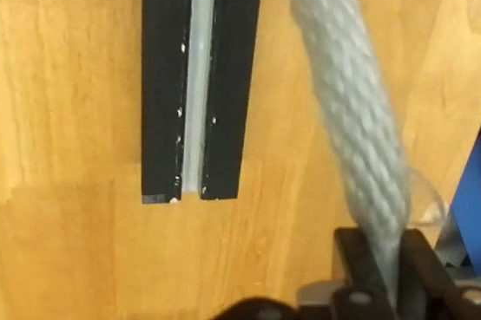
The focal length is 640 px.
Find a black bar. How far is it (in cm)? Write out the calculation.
Position in the image: (159, 70)
Endpoints: (142, 45), (186, 47)
Span in the image = √((186 − 142)² + (47 − 45)²) = 44 px
Actual span ≈ 2.6 cm
Depth = focal length × actual span / span in the image = 640 × 2.6 / 44 = 37.8 cm
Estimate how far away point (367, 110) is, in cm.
14.9
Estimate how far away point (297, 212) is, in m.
0.555
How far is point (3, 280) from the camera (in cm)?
52.7
